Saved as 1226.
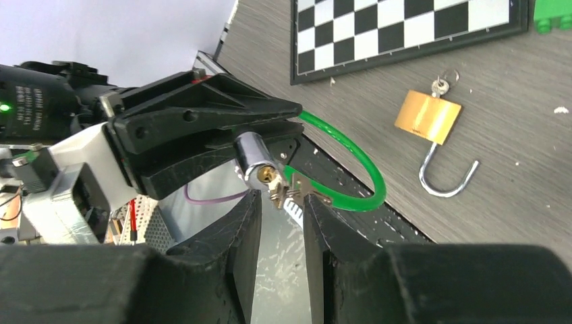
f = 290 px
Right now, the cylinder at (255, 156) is 0.031 m from the gripper tips.
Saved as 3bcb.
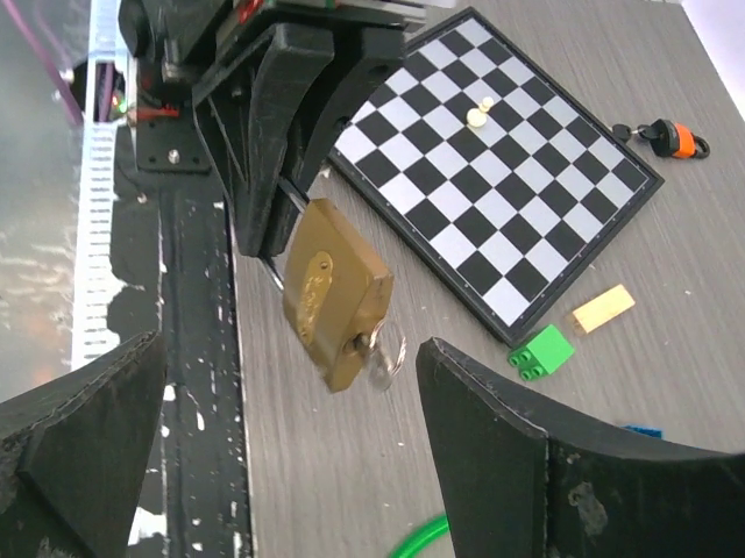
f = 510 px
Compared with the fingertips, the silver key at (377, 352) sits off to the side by 0.033 m to the right.
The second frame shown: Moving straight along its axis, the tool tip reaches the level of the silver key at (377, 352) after 0.022 m.
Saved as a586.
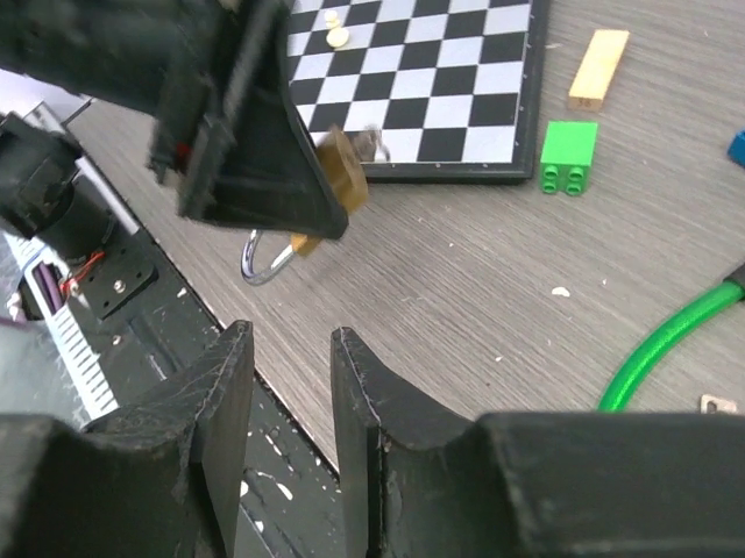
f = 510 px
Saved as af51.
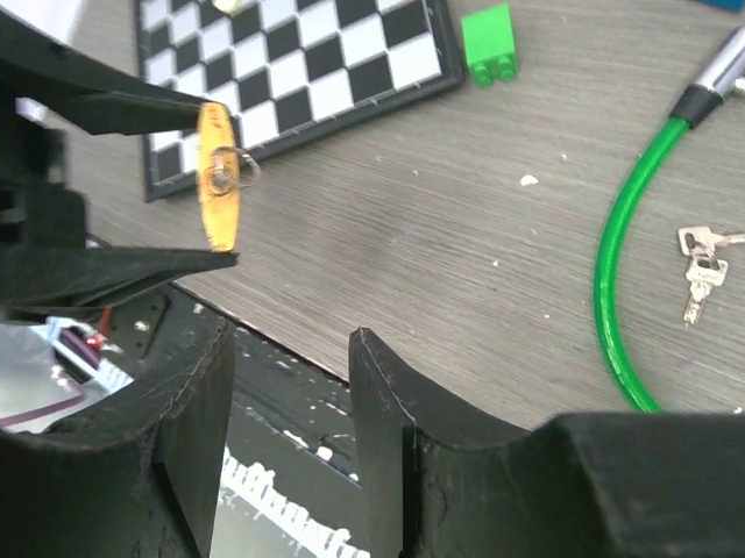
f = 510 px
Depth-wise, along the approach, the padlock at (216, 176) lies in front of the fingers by 0.093 m.
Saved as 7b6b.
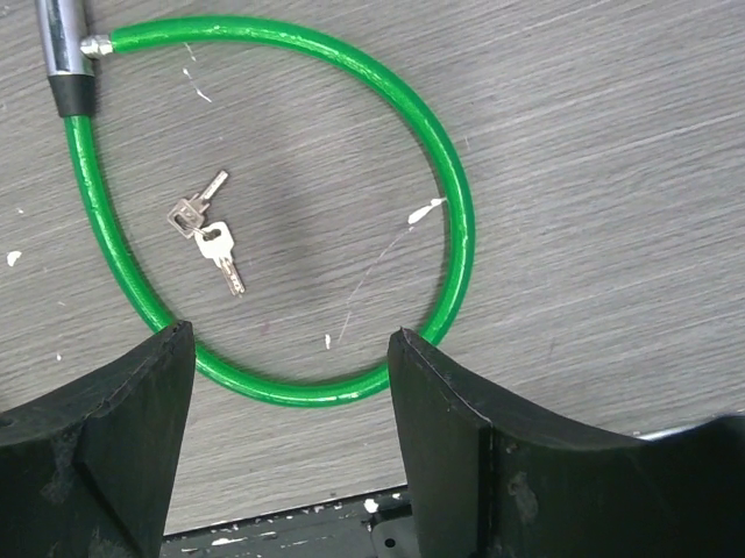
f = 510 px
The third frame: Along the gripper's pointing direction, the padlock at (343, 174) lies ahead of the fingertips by 0.125 m.
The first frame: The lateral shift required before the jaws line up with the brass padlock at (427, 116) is 0.173 m to the right.
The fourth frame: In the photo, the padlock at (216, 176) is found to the left of the gripper.
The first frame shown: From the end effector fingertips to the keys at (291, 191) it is 0.013 m.
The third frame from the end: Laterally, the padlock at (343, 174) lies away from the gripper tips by 0.024 m to the right.
